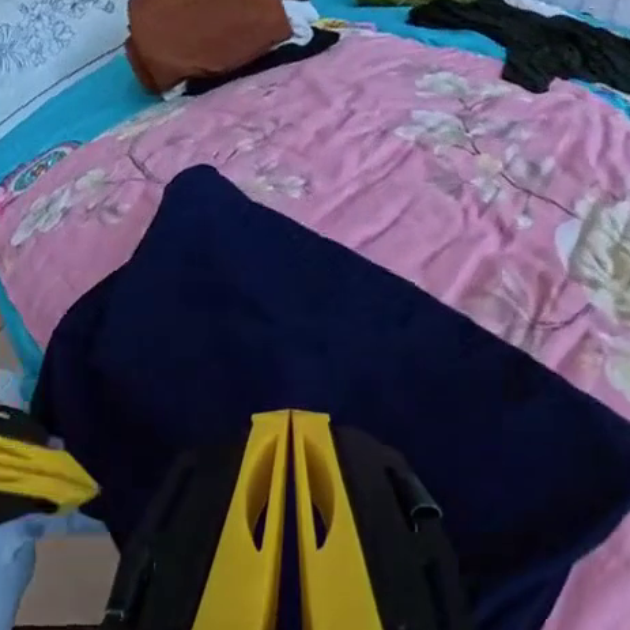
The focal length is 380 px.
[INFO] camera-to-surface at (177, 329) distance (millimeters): 254
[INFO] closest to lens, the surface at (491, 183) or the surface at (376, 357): surface at (376, 357)
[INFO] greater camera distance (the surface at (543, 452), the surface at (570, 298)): surface at (570, 298)
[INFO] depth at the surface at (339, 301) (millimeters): 250
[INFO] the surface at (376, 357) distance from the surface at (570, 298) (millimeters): 163
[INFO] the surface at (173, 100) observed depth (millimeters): 592
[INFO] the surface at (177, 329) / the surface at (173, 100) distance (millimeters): 532
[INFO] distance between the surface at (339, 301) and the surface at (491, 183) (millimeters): 214
